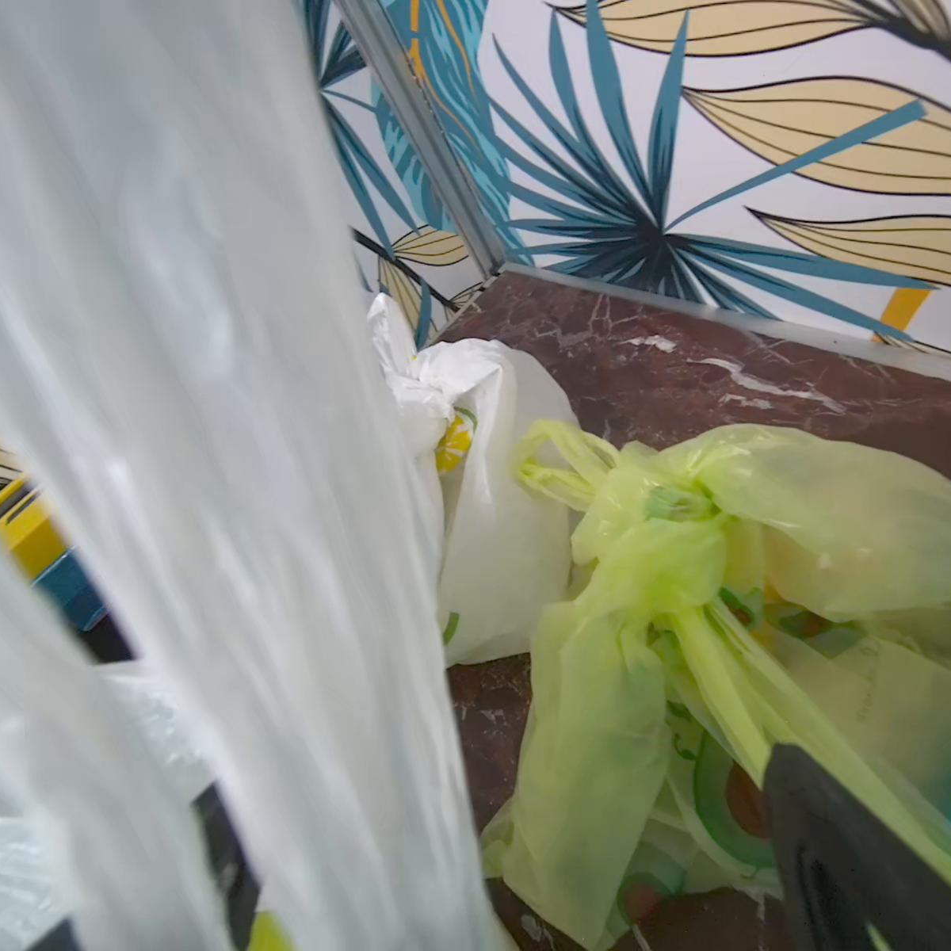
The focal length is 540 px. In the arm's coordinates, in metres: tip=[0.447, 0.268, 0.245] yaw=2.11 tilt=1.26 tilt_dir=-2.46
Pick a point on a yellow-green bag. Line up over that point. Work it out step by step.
Yellow-green bag: pixel (841, 509)
Where the gripper would land: (521, 773)
Offset right in the image ~ 0.090 m
Offset up in the image ~ 0.098 m
Image right, in the arm's axes = (cos(yaw), sin(yaw)) = (cos(2.11), sin(2.11)) = (-0.513, 0.858)
Image up, in the arm's axes = (-sin(yaw), cos(yaw)) = (-0.858, -0.513)
Move = offset right * image right + offset up * image up = 0.090 * (-0.513, 0.858) + 0.098 * (-0.858, -0.513) = (-0.130, 0.027) m
Target = tip + move = (0.447, 0.268) + (-0.130, 0.027) = (0.317, 0.295) m
Distance to move = sqrt((-0.130)**2 + 0.027**2) = 0.133 m
Lined up already (within 0.02 m)? 0.133 >= 0.02, so no
